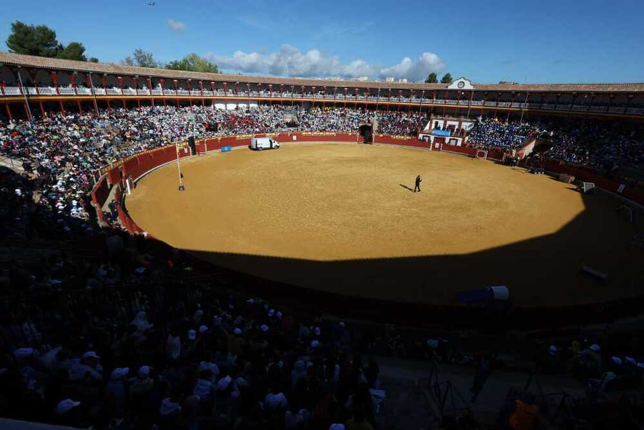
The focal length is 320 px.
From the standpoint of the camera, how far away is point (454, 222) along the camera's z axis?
2031 cm

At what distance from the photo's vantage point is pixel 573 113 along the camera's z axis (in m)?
43.7

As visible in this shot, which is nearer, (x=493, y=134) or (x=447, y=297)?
(x=447, y=297)

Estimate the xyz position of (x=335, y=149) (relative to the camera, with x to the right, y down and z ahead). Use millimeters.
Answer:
(1989, -9343, 46625)

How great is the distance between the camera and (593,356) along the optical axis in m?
7.91

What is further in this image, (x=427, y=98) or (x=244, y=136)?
(x=427, y=98)

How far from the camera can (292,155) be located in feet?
135

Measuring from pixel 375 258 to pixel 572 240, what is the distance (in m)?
12.0

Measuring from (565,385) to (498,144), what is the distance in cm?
4457

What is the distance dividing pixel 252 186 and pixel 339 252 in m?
13.1

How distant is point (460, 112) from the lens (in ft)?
190

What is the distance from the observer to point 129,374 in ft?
18.0

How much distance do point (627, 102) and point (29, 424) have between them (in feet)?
187

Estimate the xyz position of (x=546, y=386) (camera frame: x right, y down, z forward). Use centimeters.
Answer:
(541, 413, 783)

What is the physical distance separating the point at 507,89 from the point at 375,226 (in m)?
46.3

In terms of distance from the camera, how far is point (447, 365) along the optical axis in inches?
348

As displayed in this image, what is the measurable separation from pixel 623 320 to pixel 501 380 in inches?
287

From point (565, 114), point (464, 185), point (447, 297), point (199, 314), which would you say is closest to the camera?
point (199, 314)

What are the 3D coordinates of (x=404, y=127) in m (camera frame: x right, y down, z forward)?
(14.66, -15.40, 57.50)

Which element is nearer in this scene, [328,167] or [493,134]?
[328,167]

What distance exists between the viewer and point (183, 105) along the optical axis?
52.8m

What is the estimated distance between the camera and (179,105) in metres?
51.3

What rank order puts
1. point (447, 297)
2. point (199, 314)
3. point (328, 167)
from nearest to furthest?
point (199, 314) < point (447, 297) < point (328, 167)
